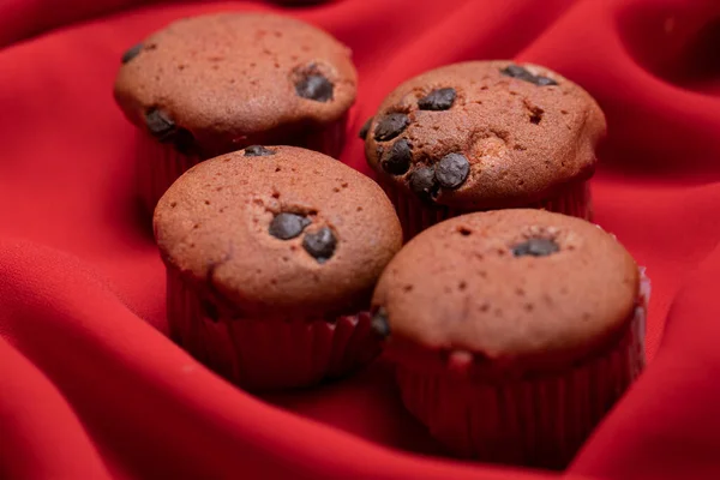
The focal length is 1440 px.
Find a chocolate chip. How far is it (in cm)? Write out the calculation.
Location: (527, 76)
Edge pixels: (501, 70), (556, 84)
Span in the image = √((556 − 501)² + (84 − 70)²) = 57 px
True span ≈ 1.7 cm
Depth = focal length × true span / span in the image = 1440 × 1.7 / 57 = 42.9 cm
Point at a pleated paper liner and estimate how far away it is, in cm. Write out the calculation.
Location: (527, 405)
Edge pixels: (429, 429), (642, 369)
Span in the image = √((642 − 429)² + (429 − 369)²) = 221 px
True span ≈ 5.4 cm
Depth = focal length × true span / span in the image = 1440 × 5.4 / 221 = 35.2 cm
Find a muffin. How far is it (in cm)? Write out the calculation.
Location: (514, 331)
Edge pixels: (375, 324), (641, 339)
Span in the image = √((641 − 375)² + (339 − 324)²) = 266 px
True span ≈ 6.4 cm
Depth = focal length × true span / span in the image = 1440 × 6.4 / 266 = 34.6 cm
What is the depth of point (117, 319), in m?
0.37
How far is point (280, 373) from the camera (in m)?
0.38
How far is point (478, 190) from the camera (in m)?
0.40
